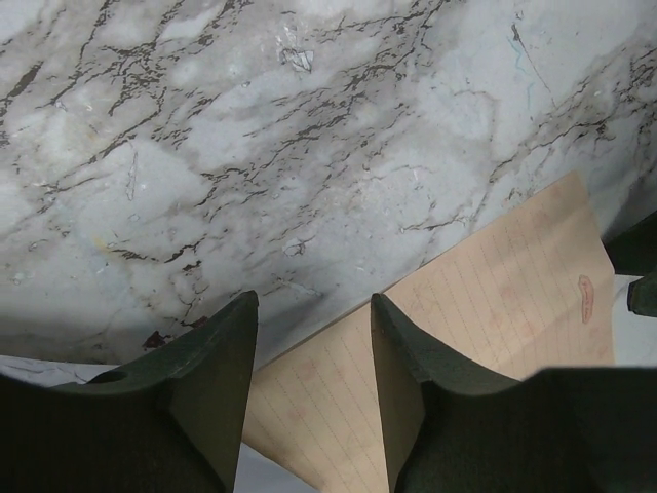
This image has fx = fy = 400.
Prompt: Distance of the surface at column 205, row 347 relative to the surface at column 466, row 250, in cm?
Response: Close to 13.7cm.

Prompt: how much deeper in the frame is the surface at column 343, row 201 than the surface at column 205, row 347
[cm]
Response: It's 7.0cm deeper.

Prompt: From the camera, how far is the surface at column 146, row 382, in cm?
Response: Around 6.9cm.

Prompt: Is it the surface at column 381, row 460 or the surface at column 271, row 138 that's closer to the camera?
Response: Closer: the surface at column 271, row 138

